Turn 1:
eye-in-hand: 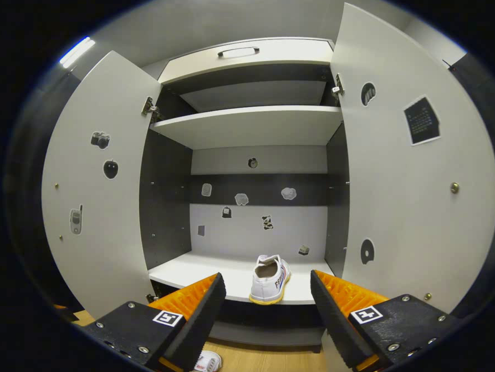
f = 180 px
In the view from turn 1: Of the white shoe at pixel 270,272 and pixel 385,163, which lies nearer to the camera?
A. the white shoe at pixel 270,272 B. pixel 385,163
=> B. pixel 385,163
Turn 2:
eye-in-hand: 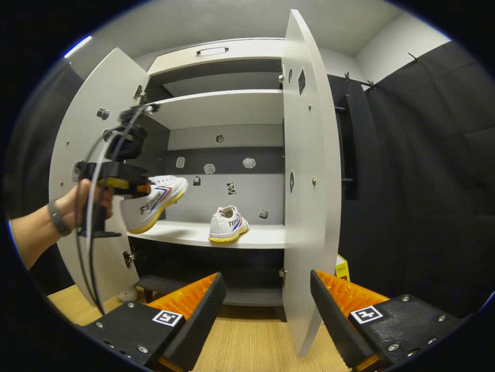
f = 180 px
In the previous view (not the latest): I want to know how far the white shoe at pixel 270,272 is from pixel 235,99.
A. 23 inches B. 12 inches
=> A. 23 inches
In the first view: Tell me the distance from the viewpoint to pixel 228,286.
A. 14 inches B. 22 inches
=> A. 14 inches
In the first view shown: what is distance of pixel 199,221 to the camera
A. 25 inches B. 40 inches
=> A. 25 inches
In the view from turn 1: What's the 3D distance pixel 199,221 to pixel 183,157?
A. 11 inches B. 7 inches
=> A. 11 inches
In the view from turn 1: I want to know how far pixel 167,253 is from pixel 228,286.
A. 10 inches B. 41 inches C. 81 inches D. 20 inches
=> A. 10 inches
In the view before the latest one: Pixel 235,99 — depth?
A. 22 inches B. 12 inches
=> A. 22 inches
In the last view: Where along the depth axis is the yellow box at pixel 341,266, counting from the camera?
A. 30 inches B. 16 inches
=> B. 16 inches
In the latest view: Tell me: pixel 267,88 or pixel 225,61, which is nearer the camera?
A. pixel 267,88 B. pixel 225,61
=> B. pixel 225,61
